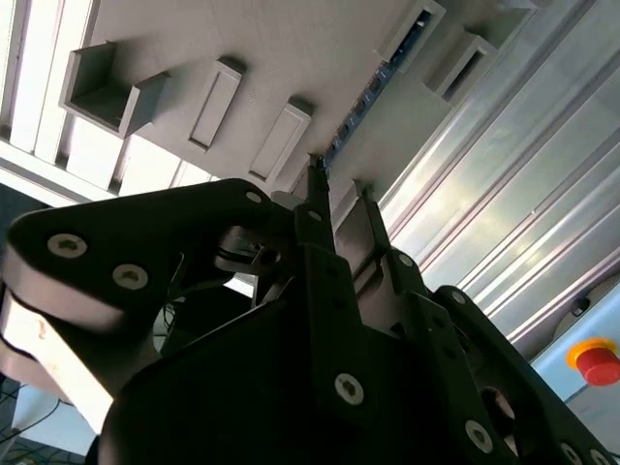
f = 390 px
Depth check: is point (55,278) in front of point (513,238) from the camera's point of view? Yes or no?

yes

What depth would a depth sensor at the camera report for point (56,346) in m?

0.070 m

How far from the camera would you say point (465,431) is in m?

0.068 m

